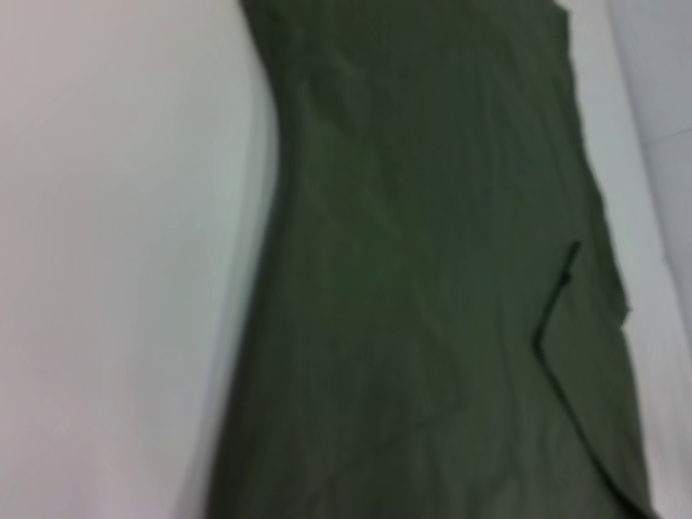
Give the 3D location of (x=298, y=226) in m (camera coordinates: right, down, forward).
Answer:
(-0.017, -0.016, 0.286)

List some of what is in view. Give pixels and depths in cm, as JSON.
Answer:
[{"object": "shirt", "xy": [433, 270], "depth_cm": 37.2}]

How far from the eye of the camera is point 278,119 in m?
0.297

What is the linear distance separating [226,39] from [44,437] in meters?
0.181

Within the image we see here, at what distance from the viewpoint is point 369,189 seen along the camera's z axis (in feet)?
1.116

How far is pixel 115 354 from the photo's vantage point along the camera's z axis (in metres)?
0.199

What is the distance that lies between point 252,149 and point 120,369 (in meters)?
0.115

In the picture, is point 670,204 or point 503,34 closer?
point 503,34

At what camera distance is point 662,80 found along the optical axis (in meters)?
1.002

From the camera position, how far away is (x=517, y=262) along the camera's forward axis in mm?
476

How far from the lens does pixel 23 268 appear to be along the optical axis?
184 mm

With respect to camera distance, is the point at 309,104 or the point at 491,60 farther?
the point at 491,60

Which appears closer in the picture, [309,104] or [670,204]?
[309,104]

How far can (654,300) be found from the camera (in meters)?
0.798

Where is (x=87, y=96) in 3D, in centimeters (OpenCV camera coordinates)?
(-8.2, -5.4, 21.7)

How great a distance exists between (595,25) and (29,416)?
3.250 ft

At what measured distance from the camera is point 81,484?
0.181m

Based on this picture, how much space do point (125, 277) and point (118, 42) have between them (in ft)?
0.285
